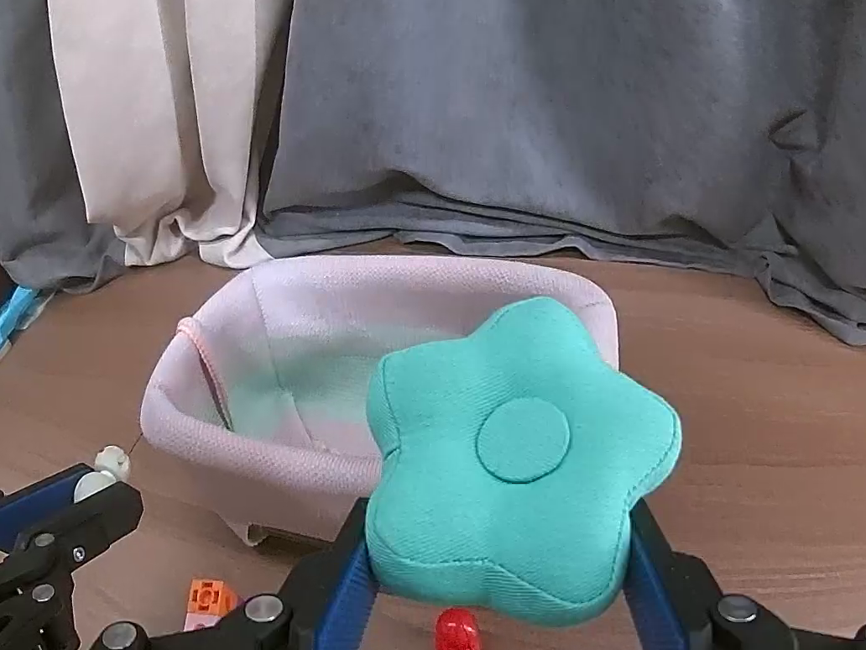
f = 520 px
**Using the teal flower-shaped plush cushion near [522, 451] as the origin, is the red ball up or down along the image's vertical axis?
[A] down
[B] up**
A

**If the gripper fingers can only open to 9 cm, is the teal flower-shaped plush cushion near [522, 451] narrow enough to fit between them?
[A] Yes
[B] No**
A

**The red ball doesn't move, so does the teal flower-shaped plush cushion near [522, 451] have to travel farther from the camera or closer to the camera to get to it?
[A] closer
[B] farther**
B

